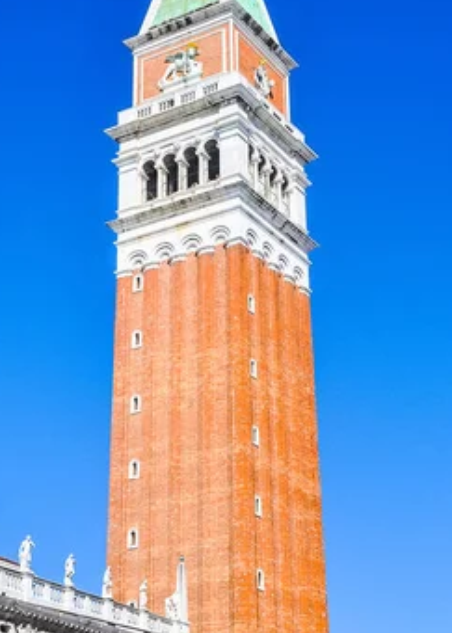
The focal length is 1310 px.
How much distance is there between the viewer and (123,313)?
7299cm

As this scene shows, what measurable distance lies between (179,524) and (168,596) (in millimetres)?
3887

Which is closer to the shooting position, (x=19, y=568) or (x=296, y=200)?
(x=19, y=568)

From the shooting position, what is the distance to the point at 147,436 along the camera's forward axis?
68.9 meters

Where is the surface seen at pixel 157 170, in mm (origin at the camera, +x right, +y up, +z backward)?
(-3932, 8345, -74532)

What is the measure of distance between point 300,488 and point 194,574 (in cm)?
923

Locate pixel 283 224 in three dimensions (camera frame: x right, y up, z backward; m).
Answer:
(3.31, 5.30, -75.05)

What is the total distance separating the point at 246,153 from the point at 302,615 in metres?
25.0

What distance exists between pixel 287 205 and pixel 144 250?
32.1 feet

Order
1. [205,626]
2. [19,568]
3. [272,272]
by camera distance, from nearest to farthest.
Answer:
1. [19,568]
2. [205,626]
3. [272,272]

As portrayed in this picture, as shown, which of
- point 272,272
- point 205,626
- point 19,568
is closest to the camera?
point 19,568

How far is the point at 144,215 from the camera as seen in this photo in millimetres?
73328

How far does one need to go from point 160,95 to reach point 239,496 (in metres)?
25.1

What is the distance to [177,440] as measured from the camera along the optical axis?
2667 inches

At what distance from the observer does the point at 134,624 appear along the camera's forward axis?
5257cm

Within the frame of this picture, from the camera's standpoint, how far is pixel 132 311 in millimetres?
72615

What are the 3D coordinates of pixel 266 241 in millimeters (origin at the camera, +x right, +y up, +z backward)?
(2298, 4236, -73380)

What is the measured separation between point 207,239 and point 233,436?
11511 mm

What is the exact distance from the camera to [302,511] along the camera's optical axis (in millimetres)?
70095

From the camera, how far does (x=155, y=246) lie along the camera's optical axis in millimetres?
72864

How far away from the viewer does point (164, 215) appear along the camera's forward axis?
239 feet

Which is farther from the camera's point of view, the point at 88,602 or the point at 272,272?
the point at 272,272
